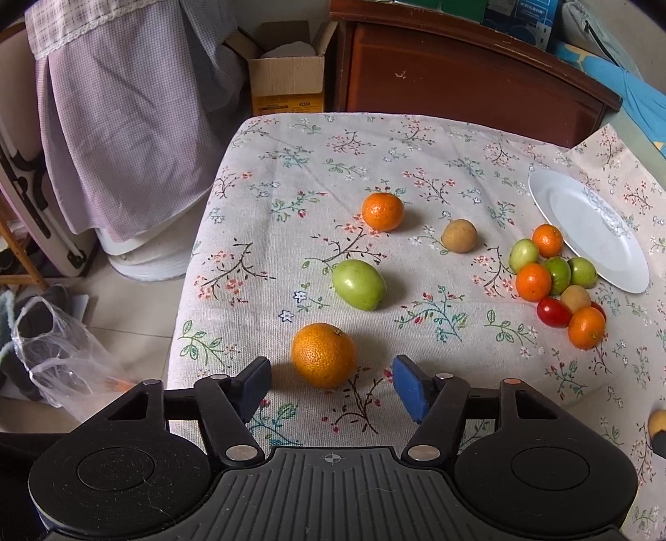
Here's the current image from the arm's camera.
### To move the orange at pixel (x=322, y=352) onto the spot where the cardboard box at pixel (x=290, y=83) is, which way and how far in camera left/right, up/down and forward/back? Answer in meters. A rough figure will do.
left 0.07 m; up 0.37 m; forward 0.29 m

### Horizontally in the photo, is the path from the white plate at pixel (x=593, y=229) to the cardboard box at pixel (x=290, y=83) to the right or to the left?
left

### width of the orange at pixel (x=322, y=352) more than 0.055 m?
no

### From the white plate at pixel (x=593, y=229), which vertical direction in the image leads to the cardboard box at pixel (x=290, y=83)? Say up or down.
up

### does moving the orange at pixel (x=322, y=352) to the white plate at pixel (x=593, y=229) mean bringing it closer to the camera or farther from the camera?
farther

